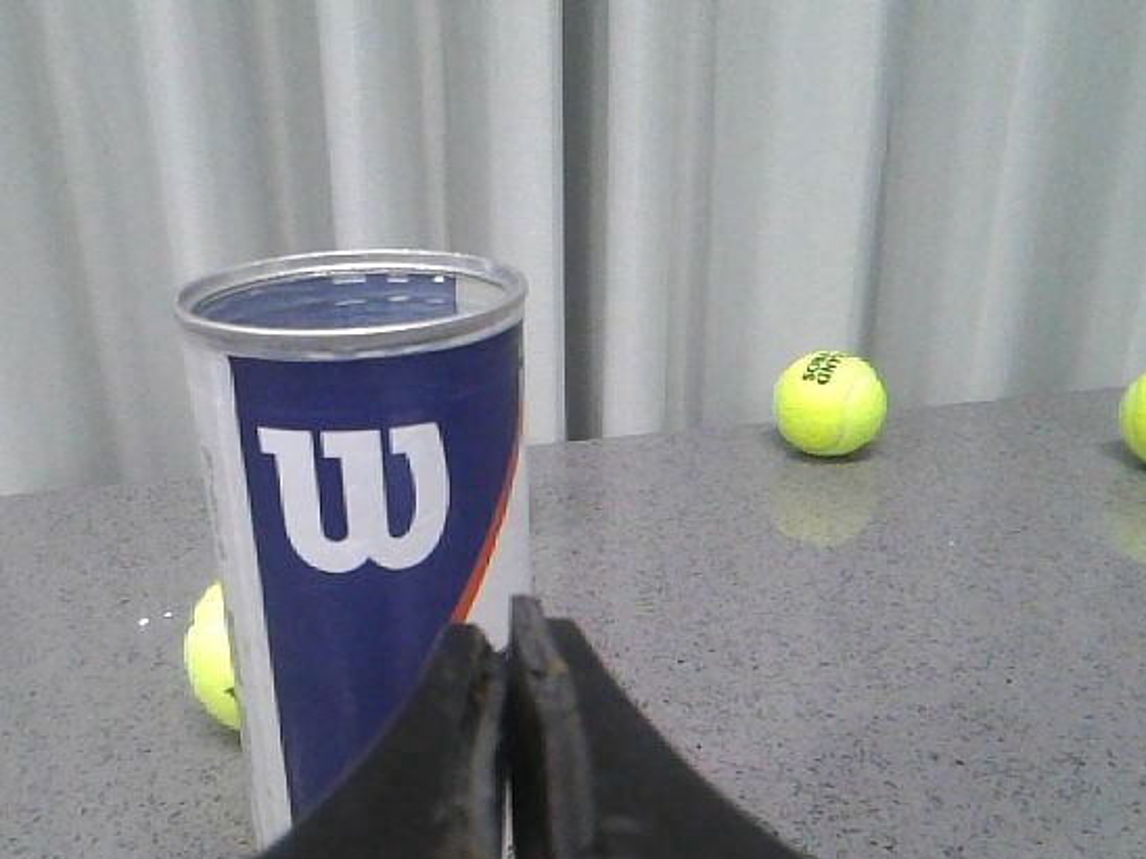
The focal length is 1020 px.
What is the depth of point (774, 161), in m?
0.680
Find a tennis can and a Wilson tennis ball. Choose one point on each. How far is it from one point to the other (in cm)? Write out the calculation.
Tennis can: pixel (356, 375), depth ≈ 18.8 cm
Wilson tennis ball: pixel (829, 398), depth ≈ 62.5 cm
Difference in the image plane ≈ 22.6 cm
Depth difference = 62.5 - 18.8 = 43.7 cm
Total distance = sqrt(difference in the image plane^2 + depth difference^2) = sqrt(22.6^2 + 43.7^2) = 49.2 cm
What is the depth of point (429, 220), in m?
0.650
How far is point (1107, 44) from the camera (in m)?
0.709
